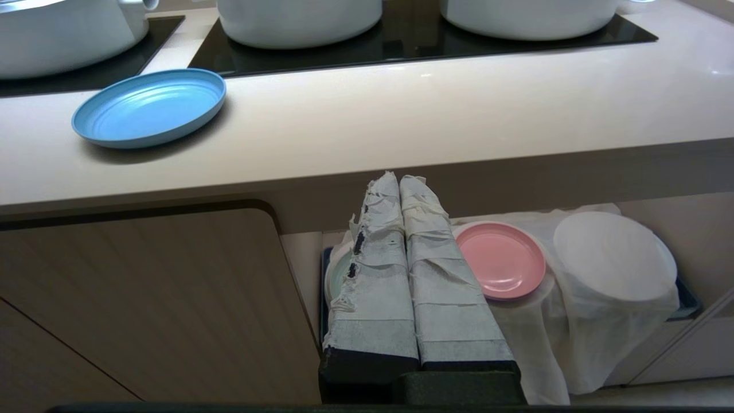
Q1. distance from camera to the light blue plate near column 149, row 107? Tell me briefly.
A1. It's about 53.2 centimetres away.

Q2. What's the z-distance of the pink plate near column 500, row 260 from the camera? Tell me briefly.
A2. 80.7 centimetres from the camera.

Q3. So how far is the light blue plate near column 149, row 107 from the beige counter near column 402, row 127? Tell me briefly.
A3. Somewhere around 36.6 centimetres.

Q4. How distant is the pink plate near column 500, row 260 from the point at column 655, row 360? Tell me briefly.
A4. Somewhere around 53.0 centimetres.

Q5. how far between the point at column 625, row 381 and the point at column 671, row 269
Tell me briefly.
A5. Roughly 43.7 centimetres.

